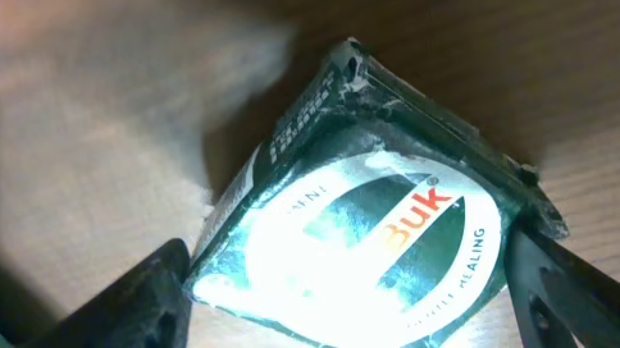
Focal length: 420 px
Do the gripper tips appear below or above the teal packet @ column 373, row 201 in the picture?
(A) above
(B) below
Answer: B
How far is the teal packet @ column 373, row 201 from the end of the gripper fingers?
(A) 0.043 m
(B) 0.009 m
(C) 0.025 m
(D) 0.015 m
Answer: C
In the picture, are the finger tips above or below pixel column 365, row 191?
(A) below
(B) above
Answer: A
